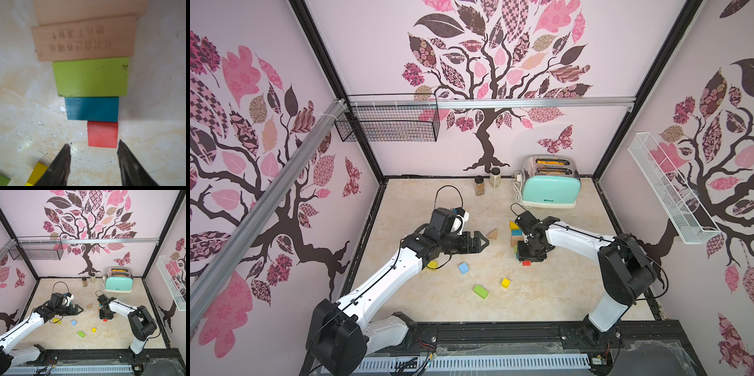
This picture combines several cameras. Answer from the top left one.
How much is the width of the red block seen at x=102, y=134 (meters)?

0.030 m

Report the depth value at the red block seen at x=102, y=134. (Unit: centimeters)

10.6 cm

